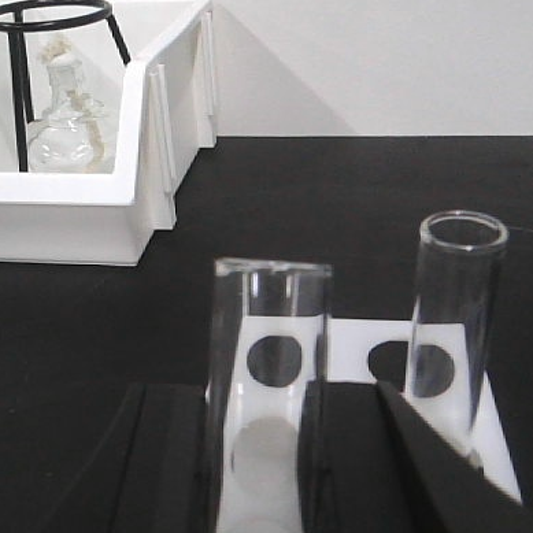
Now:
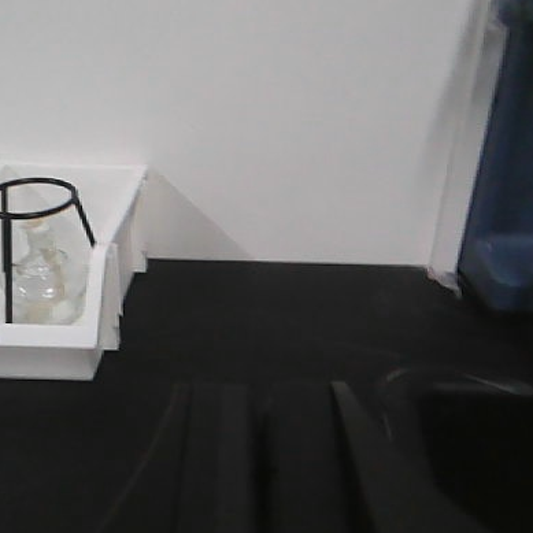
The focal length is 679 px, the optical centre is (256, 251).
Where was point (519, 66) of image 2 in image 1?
out of view
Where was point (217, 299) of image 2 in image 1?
[309, 175]
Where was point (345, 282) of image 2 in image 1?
[489, 155]
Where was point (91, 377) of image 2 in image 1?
[134, 262]
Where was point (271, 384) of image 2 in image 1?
[394, 272]
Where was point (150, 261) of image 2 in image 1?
[219, 138]
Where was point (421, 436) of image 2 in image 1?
out of view
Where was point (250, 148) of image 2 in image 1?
out of view
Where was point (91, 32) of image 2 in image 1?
out of view
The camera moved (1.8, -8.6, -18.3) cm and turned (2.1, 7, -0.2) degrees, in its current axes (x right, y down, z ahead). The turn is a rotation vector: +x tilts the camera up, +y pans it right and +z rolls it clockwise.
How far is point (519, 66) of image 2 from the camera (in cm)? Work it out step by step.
Match in image 1: out of view, so can't triangulate
Depth ≈ 61.7 cm
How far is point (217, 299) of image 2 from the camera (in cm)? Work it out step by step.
Match in image 1: (309, 175)
Lens distortion: small
With the camera's turn undone = (309, 175) rotated by (-2.1, -7, 0.2) degrees = (226, 200)
Disparity in y = 200 - 299 = -99 px
Pixels from centre = 200 - 251 = -51 px
Depth = (focal length · move down - pixels from centre · move ahead) / disparity = (679 · (-8.6) - (-51) · (-18.3)) / (-99) = (-5839.4 - 933.3) / (-99) = -6772.7 / (-99) = 68.4 cm
